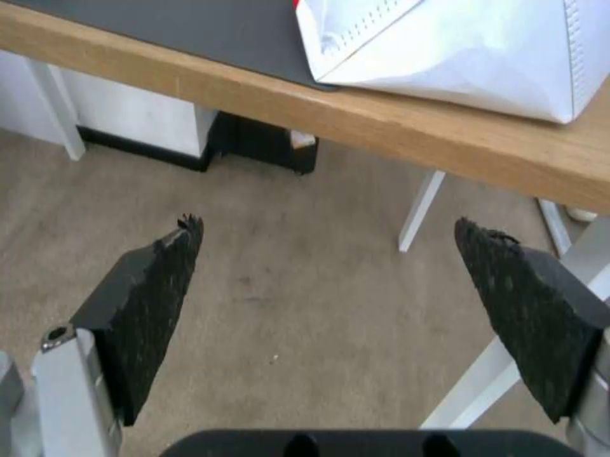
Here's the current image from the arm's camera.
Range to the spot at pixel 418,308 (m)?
1.106
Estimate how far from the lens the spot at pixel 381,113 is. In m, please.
0.198
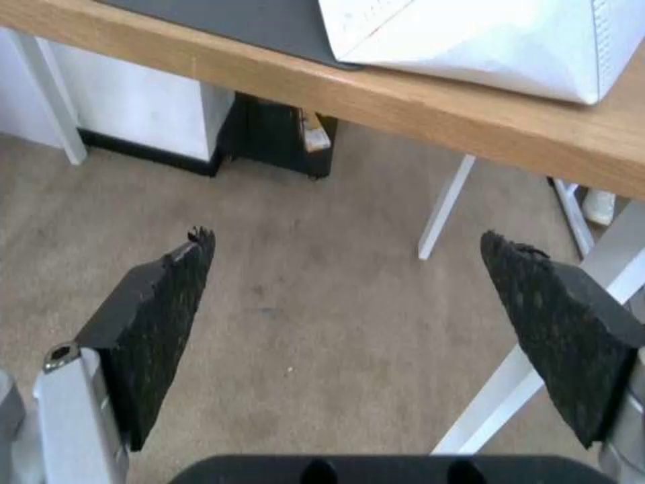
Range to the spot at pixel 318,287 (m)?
1.094
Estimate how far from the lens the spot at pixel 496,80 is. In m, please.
0.207
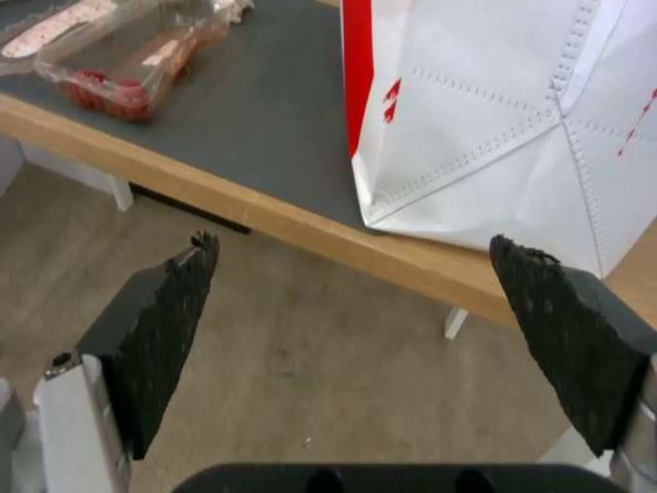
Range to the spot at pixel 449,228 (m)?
0.237
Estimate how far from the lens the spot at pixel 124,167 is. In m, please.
0.276
